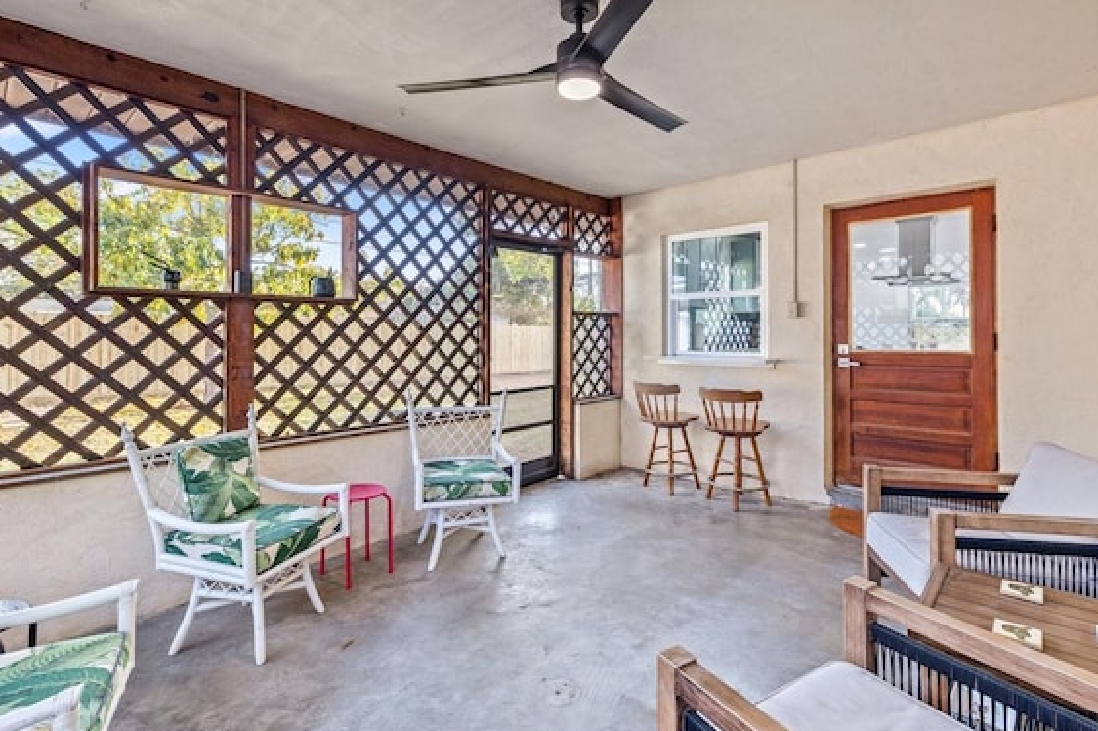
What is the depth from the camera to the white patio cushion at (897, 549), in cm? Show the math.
Edge pixels: (915, 515), (915, 595)
True span across the line of sight ≈ 28.8 cm
Apparent span = 595 - 515 = 80 px
Focal length ≈ 550 px
Distance = focal length · true span / apparent span = 550 · 28.8 / 80 = 198.0 cm
